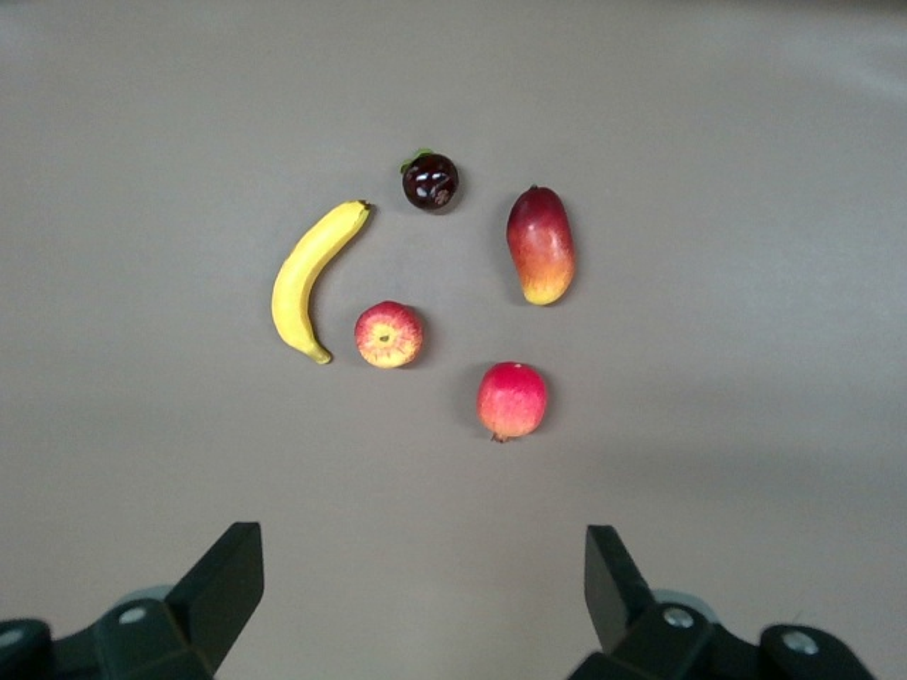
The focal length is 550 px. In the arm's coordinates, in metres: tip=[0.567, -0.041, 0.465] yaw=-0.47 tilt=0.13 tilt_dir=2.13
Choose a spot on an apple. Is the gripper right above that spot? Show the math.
Apple: pixel (390, 335)
Where the gripper would land: (494, 397)
Offset right in the image: about -0.108 m
Offset up in the image: about 0.067 m
Image right, in the arm's axes = (cos(yaw), sin(yaw)) = (cos(-0.47), sin(-0.47)) = (0.892, -0.453)
Image up, in the arm's axes = (-sin(yaw), cos(yaw)) = (0.453, 0.892)
Move = offset right * image right + offset up * image up = -0.108 * (0.892, -0.453) + 0.067 * (0.453, 0.892) = (-0.066, 0.109) m
Goal = tip + move = (0.567, -0.041) + (-0.066, 0.109) = (0.501, 0.068) m
Length of the move = sqrt((-0.066)^2 + 0.109^2) = 0.127 m
Lined up (within 0.02 m)? 0.127 >= 0.02, so no
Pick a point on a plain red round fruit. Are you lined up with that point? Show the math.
Plain red round fruit: pixel (512, 400)
Where the gripper would land: (494, 397)
Offset right in the image: about 0.018 m
Offset up in the image: about -0.003 m
Image right, in the arm's axes = (cos(yaw), sin(yaw)) = (cos(-0.47), sin(-0.47)) = (0.892, -0.453)
Image up, in the arm's axes = (-sin(yaw), cos(yaw)) = (0.453, 0.892)
Move = offset right * image right + offset up * image up = 0.018 * (0.892, -0.453) + (-0.003) * (0.453, 0.892) = (0.015, -0.011) m
Goal = tip + move = (0.567, -0.041) + (0.015, -0.011) = (0.582, -0.052) m
Length of the move = sqrt(0.015^2 + (-0.011)^2) = 0.019 m
Lined up (within 0.02 m)? 0.019 < 0.02, so yes
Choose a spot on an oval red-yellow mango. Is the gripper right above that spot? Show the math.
Oval red-yellow mango: pixel (540, 245)
Where the gripper would land: (494, 397)
Offset right in the image: about 0.050 m
Offset up in the image: about 0.155 m
Image right, in the arm's axes = (cos(yaw), sin(yaw)) = (cos(-0.47), sin(-0.47)) = (0.892, -0.453)
Image up, in the arm's axes = (-sin(yaw), cos(yaw)) = (0.453, 0.892)
Move = offset right * image right + offset up * image up = 0.050 * (0.892, -0.453) + 0.155 * (0.453, 0.892) = (0.115, 0.116) m
Goal = tip + move = (0.567, -0.041) + (0.115, 0.116) = (0.682, 0.075) m
Length of the move = sqrt(0.115^2 + 0.116^2) = 0.163 m
Lined up (within 0.02 m)? 0.163 >= 0.02, so no
